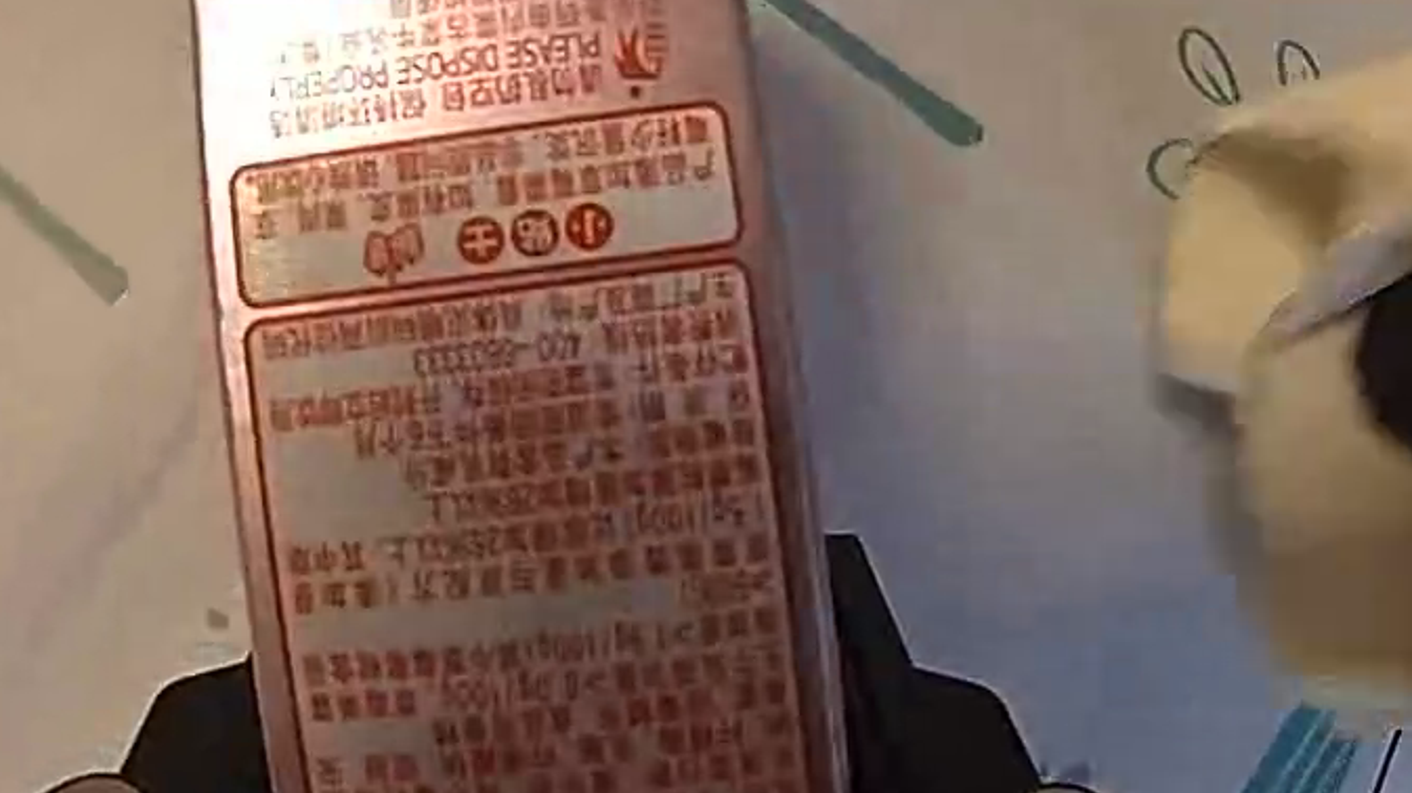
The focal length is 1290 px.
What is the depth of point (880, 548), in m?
0.151
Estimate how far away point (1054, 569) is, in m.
0.152
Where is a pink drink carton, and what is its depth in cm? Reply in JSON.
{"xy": [502, 405], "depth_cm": 7.8}
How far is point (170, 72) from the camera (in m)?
0.158
